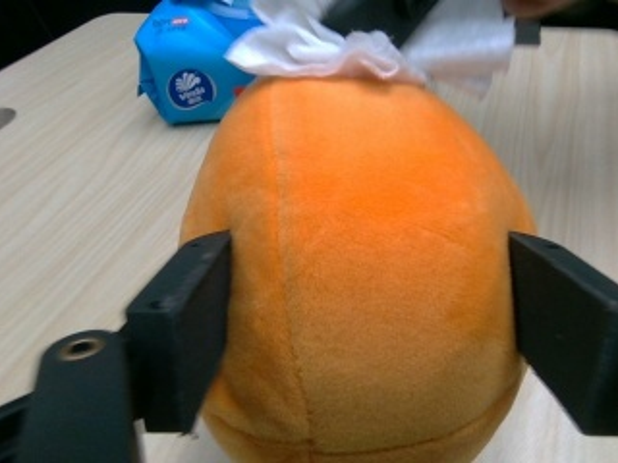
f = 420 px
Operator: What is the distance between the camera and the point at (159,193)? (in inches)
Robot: around 10.9 in
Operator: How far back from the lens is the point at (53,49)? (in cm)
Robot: around 48.7 cm
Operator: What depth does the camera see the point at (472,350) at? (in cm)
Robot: around 7.6 cm
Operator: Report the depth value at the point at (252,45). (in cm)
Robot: around 9.5 cm
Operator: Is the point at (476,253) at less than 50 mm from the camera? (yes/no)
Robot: no
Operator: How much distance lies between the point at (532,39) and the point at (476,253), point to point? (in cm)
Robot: around 36.6 cm
